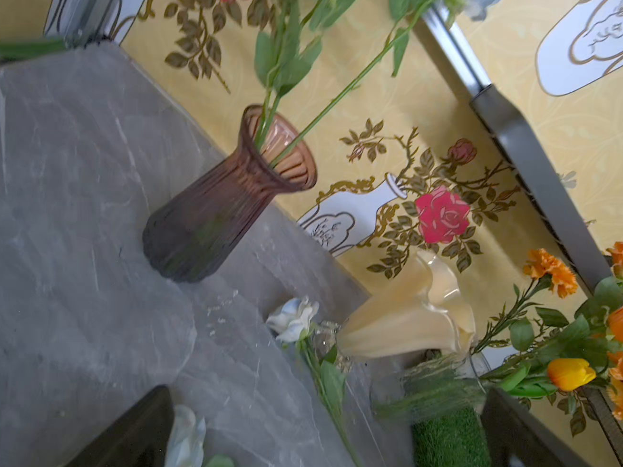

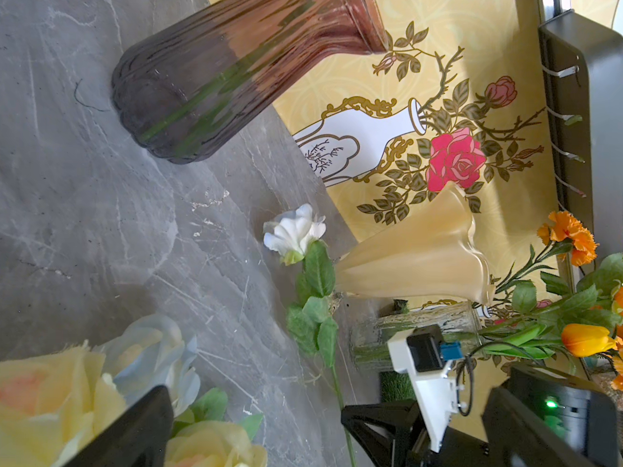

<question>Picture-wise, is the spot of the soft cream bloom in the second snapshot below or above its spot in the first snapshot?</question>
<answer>Above</answer>
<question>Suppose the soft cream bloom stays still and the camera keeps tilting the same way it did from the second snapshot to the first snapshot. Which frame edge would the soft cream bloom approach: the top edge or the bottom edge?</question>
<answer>The bottom edge</answer>
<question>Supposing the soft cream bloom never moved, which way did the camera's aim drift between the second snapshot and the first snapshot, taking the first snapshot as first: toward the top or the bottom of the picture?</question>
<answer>The bottom</answer>
